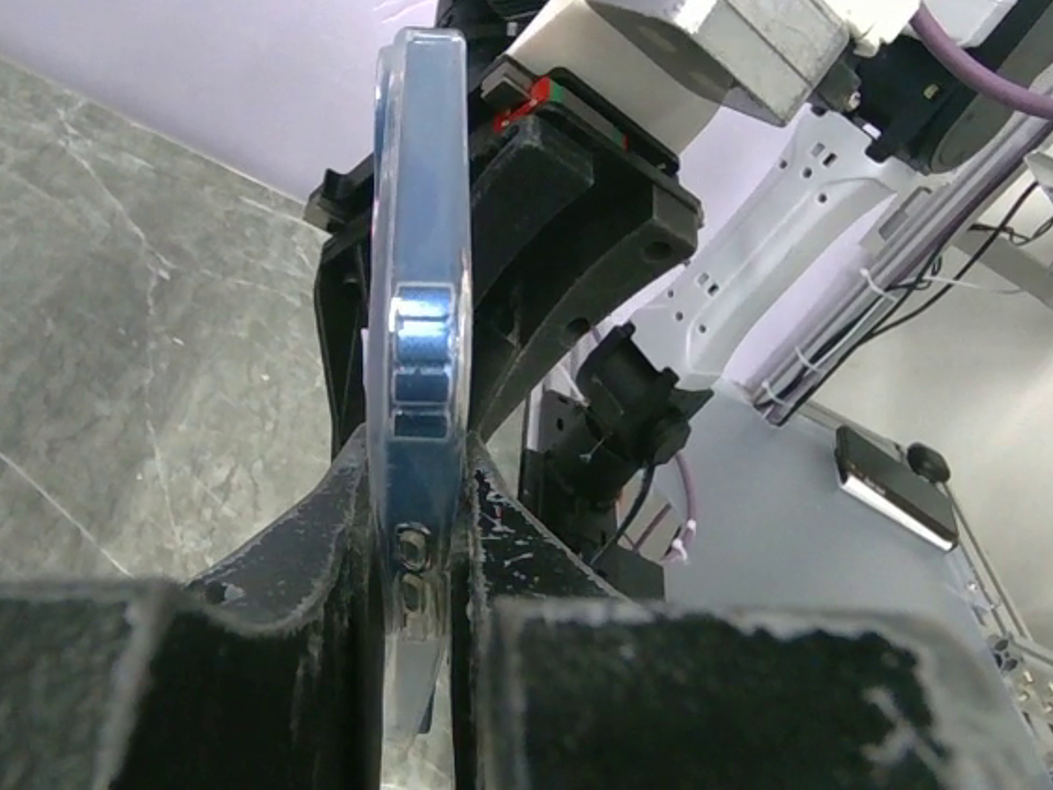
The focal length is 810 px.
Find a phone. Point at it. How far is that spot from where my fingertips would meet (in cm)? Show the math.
Where the fingertips would meet: at (428, 441), depth: about 14.9 cm
Phone: at (879, 480), depth: about 87.5 cm
Ahead = object depth - fingertip depth = 87.5 - 14.9 = 72.6 cm
Right of the fingertips: about 46.2 cm
Down from the fingertips: about 12.9 cm
Total distance = sqrt(ahead^2 + right^2 + down^2) = sqrt(72.6^2 + 46.2^2 + 12.9^2) = 87.0 cm
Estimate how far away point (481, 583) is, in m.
0.079
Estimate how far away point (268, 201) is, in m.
0.780
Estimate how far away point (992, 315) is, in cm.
105.4
